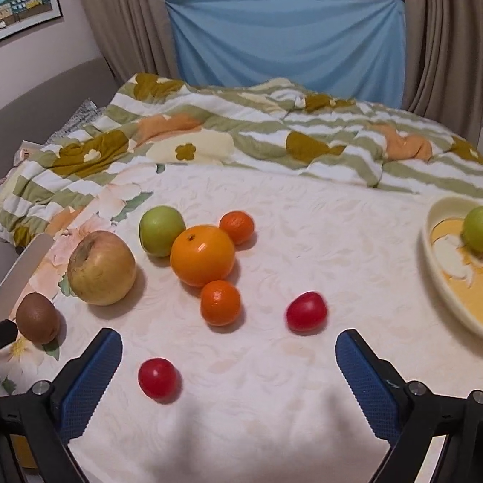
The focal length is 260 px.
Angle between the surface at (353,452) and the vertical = 90 deg
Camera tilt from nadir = 42 deg
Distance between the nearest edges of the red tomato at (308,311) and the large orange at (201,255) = 58 mm
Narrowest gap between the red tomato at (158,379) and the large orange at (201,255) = 67 mm
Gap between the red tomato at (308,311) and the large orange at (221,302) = 37 mm
